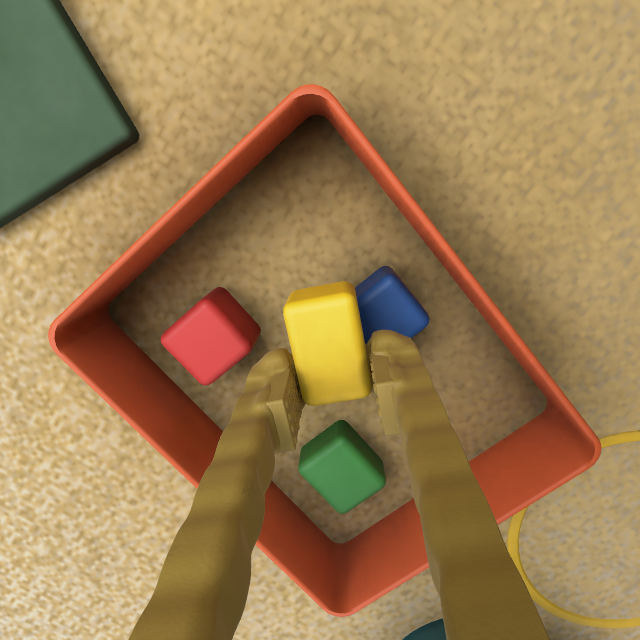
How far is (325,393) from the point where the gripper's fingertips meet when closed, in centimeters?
1.4

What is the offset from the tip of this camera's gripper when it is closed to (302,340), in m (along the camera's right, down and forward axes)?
(-0.012, -0.013, -0.017)

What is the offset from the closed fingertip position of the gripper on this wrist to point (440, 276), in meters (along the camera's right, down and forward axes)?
(0.048, -0.040, 0.030)

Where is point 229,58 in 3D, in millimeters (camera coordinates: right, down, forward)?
(-36, -105, 181)

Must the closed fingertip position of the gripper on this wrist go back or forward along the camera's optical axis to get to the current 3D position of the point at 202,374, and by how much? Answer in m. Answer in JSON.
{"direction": "forward", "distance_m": 0.019}

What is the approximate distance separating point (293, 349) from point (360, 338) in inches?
0.93

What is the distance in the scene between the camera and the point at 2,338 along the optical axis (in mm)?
219

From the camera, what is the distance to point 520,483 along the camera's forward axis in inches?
7.63

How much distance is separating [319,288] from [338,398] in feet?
0.133

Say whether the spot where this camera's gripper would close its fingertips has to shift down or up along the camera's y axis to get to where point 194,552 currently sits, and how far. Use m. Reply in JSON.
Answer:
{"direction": "down", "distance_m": 0.023}

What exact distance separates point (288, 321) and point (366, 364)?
0.103ft

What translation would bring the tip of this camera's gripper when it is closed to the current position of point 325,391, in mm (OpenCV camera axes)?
(-4, 5, -12)

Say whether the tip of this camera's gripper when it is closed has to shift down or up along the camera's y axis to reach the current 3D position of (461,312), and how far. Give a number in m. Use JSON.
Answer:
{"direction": "up", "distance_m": 0.024}

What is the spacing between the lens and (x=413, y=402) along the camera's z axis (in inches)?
4.75

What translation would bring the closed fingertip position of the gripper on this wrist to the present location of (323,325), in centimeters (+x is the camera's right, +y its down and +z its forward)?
(-0.5, -1.8, -1.9)

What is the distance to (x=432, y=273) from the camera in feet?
0.663

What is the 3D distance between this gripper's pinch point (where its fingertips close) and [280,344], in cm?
4.9

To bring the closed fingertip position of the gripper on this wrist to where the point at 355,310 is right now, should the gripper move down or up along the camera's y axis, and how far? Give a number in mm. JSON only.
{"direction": "up", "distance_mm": 23}

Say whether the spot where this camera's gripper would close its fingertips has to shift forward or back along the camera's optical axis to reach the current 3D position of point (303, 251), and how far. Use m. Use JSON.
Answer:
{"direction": "forward", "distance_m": 0.029}

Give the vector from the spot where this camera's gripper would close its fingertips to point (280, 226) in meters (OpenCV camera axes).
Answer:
(-0.023, -0.061, 0.027)
